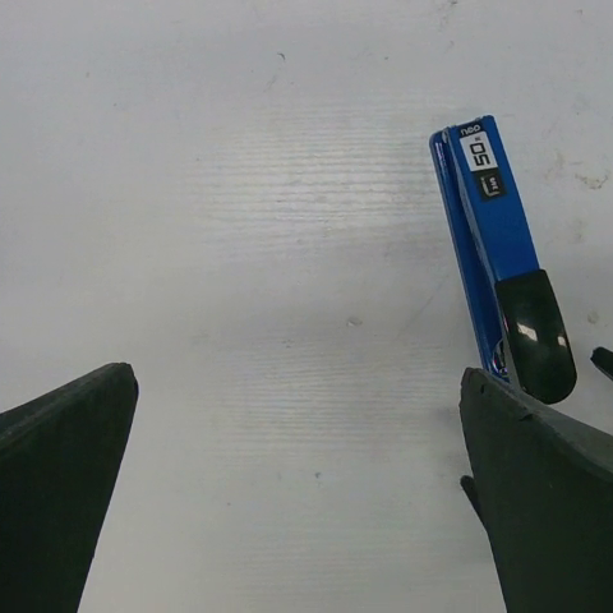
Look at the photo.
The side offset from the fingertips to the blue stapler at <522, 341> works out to ten centimetres to the right.
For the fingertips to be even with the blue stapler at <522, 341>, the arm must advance eight centimetres.
